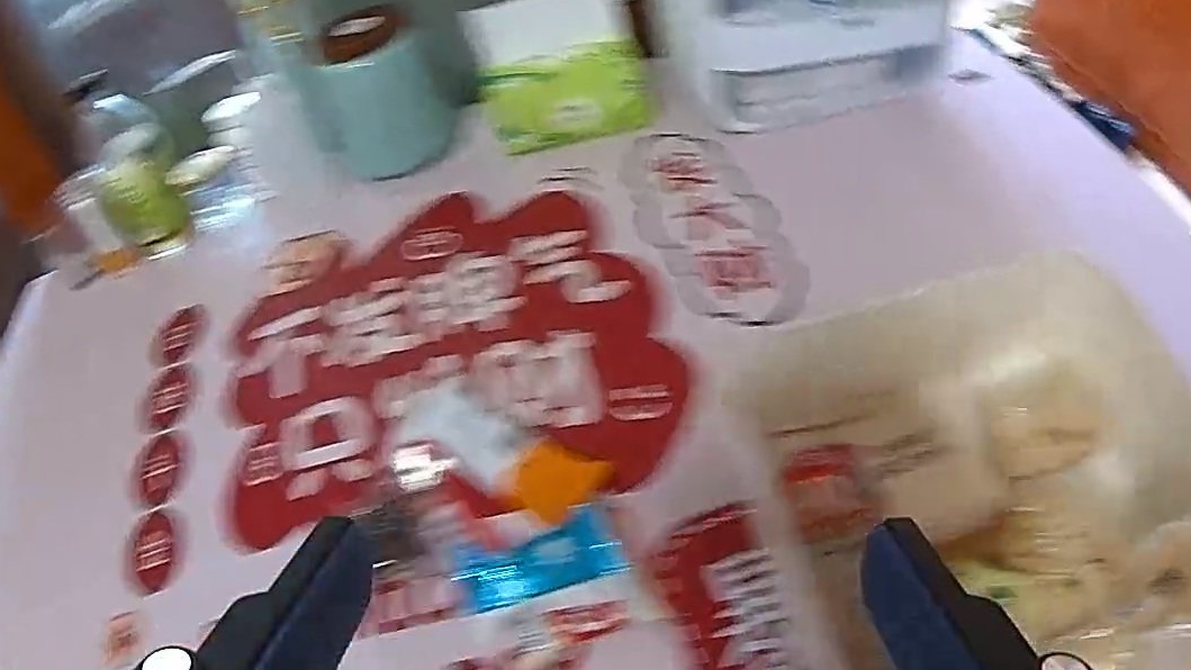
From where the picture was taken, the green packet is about 21.5 inches away.
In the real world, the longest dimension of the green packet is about 5.3 inches.
